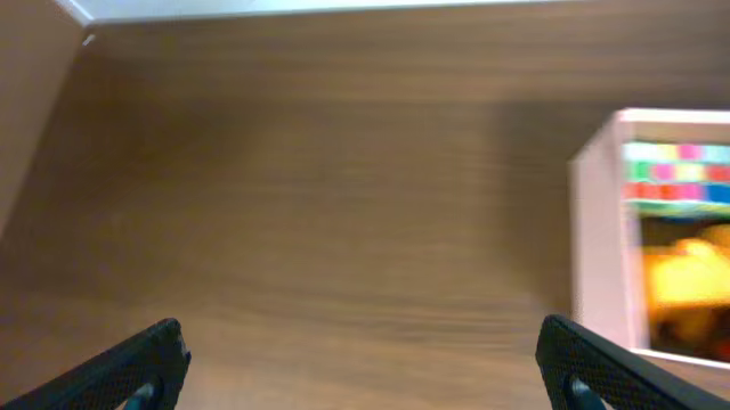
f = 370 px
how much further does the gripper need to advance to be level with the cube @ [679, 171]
22.7 centimeters
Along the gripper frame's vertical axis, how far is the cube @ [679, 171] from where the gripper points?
4.0 centimeters down
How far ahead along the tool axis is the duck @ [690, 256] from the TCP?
17.1 centimeters
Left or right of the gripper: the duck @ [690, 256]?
right
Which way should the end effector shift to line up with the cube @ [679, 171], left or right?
right
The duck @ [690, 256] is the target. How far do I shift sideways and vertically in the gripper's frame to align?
25.5 centimeters to the right, 9.0 centimeters down
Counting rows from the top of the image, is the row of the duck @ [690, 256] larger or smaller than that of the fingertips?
smaller
